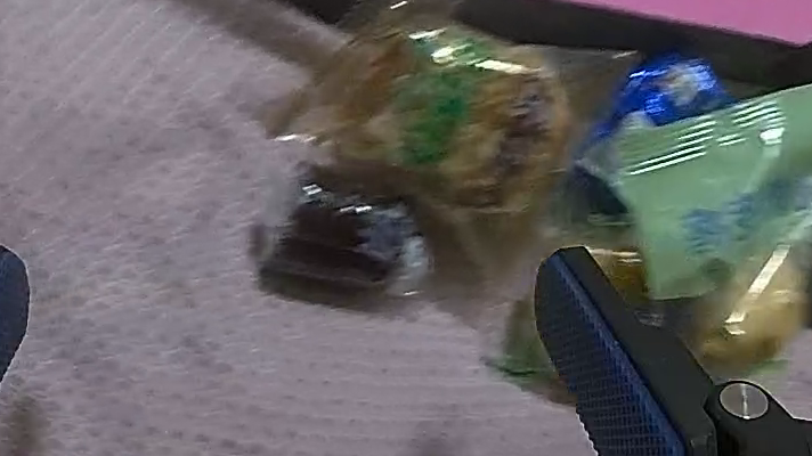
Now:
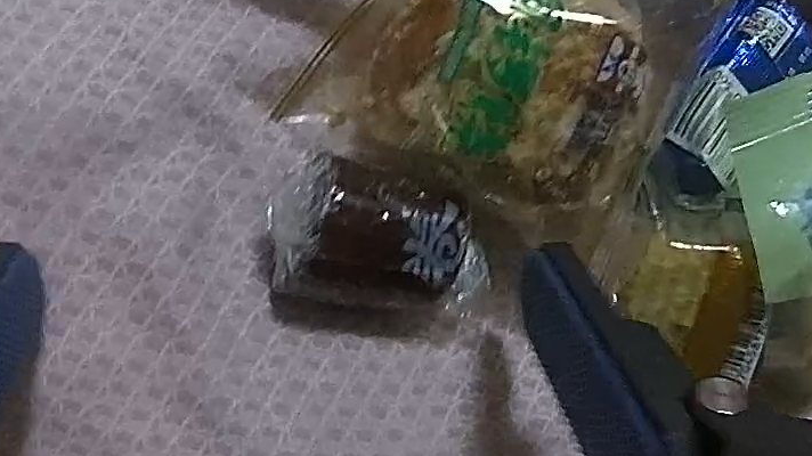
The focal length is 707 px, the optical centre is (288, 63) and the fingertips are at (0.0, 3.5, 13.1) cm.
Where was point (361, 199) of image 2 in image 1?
[329, 195]
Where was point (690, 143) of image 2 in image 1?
[600, 170]
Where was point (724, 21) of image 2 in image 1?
[636, 74]
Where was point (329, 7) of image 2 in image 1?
[316, 52]
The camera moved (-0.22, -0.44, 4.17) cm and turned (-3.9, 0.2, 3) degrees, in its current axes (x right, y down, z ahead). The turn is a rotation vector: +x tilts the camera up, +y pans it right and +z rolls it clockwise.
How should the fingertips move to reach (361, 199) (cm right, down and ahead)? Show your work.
In image 1: (329, 195)
Lens distortion: small
With the camera's turn undone = (329, 195) rotated by (3.9, -0.2, -3) degrees = (332, 144)
Disparity in y = 144 − 199 = -55 px
Pixels from centre = 144 − 63 = 81 px
Depth = (focal length × move down − pixels from centre × move ahead) / disparity = (707 × (-0.44) − 81 × 4.17) / (-55) = (-311.08 − 337.77) / (-55) = -648.85 / (-55) = 11.8 cm
Right of the camera = (x − centre x) × depth / focal length = (361 − 288) × 11.8 / 707 = 1.2 cm
Down from the camera = (y − centre y) × depth / focal length = (199 − 63) × 11.8 / 707 = 2.3 cm
Offset = (right, down, depth) − fingertips = (1.2, 2.3, 11.8) − (0.0, 3.5, 13.1) = (1.2, -1.2, -1.3) cm
Between the fingers? maybe
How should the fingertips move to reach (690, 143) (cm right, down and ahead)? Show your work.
In image 1: (600, 170)
Lens distortion: too large to triangulate
Depth by eye ≈ 13.7 cm
Right of the camera ≈ 8.9 cm
Down from the camera ≈ 1.8 cm
Offset = (right, down, depth) − fingertips = (8.9, 1.8, 13.7) − (0.0, 3.5, 13.1) = (8.9, -1.7, 0.6) cm
Between the fingers? no
